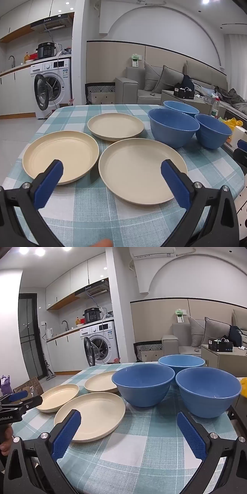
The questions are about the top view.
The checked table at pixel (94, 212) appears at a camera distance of 14.8 centimeters.
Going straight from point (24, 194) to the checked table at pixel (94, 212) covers 14.7 centimeters.
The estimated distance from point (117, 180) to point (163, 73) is 165.0 centimeters.
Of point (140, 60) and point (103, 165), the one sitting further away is point (140, 60).
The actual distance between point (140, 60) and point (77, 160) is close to 207.4 centimeters.
